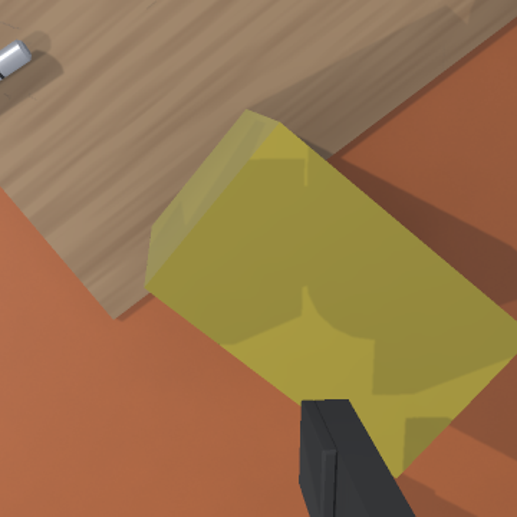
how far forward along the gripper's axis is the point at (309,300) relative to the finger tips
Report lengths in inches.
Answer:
0.8 inches.
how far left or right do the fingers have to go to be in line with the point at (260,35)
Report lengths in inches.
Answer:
Right 1.4 inches.
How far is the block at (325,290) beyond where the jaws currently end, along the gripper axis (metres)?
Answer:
0.021 metres.
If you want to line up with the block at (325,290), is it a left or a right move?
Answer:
Right.
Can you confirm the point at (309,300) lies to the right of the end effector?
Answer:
Yes.
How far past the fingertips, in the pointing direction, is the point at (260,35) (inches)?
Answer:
3.3 inches.
